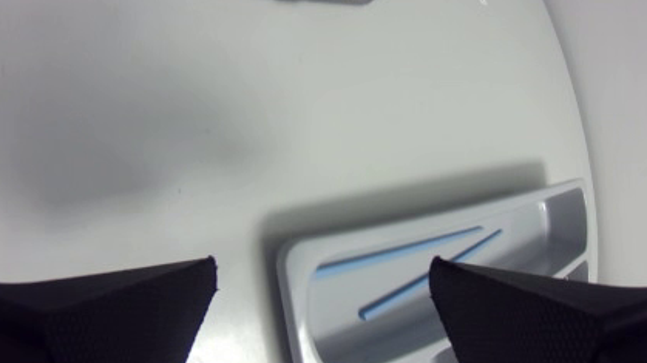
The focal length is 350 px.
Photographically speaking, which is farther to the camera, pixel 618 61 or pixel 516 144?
pixel 618 61

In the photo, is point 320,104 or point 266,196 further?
point 320,104

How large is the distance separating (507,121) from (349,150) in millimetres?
218

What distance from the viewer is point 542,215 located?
361 millimetres

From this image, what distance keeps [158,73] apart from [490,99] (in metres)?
0.310

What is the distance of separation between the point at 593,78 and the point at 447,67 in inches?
15.89

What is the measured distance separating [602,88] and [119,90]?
0.675 m

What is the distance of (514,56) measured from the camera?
0.382m

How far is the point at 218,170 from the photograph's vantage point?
19.1 centimetres

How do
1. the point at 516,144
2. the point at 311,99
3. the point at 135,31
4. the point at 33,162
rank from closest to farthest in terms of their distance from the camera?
the point at 33,162 → the point at 135,31 → the point at 311,99 → the point at 516,144

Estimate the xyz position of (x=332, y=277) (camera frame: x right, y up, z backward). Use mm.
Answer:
(6, -60, -216)

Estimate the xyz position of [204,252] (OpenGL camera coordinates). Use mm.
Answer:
(-65, -39, -182)

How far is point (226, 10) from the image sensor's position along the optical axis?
0.664 feet

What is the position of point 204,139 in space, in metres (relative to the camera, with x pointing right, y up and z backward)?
(-0.067, 0.023, -0.189)

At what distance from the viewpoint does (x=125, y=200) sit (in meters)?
0.164

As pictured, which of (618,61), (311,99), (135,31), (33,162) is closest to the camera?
(33,162)

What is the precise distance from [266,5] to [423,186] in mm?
178

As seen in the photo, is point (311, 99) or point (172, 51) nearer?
point (172, 51)

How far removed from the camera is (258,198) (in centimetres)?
20.0

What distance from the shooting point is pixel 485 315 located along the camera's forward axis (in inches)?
2.82

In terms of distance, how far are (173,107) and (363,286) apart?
0.164m

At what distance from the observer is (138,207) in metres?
0.167

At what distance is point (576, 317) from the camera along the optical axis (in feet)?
0.141
